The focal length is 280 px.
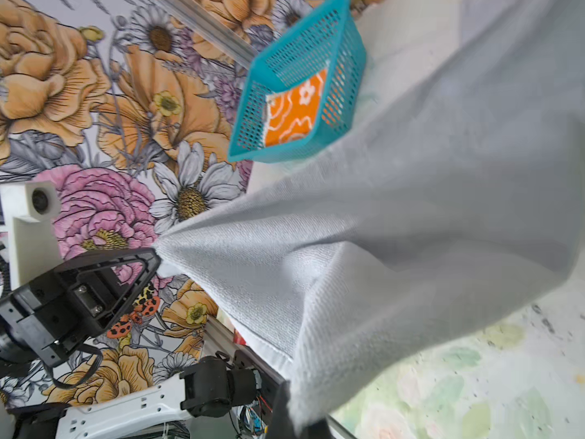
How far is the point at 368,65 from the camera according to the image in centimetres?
54.1

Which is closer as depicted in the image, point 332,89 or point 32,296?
point 32,296

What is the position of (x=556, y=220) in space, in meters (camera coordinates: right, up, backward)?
(0.247, -0.002, -0.251)

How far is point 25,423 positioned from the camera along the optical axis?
0.38 meters

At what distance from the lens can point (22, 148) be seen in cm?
57.9

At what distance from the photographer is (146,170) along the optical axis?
71.1cm

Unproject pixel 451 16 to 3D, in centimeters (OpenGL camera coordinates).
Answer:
(23.8, 28.1, -42.5)

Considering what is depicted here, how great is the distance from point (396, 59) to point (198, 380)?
62.3cm

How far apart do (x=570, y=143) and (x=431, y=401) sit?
0.951ft

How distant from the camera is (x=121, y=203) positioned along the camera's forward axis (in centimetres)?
68.2

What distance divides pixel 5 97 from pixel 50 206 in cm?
50.9

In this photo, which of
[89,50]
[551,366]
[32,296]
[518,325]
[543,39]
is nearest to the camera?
[32,296]

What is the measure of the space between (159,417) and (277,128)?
590 mm

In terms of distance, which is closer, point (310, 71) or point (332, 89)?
point (332, 89)

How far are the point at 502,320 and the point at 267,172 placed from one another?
59.3cm

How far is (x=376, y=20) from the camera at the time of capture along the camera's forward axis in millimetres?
558

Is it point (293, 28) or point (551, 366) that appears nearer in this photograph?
point (551, 366)

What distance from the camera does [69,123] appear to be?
0.62 metres

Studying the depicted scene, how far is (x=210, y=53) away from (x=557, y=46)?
75.9 centimetres

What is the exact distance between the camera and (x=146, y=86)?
27.81 inches

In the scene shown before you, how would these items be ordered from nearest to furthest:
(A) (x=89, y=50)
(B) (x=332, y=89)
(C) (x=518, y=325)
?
(C) (x=518, y=325), (B) (x=332, y=89), (A) (x=89, y=50)

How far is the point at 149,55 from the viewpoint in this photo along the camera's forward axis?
0.71 meters

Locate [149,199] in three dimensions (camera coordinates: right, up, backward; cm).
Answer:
(-36.6, 4.5, -71.9)
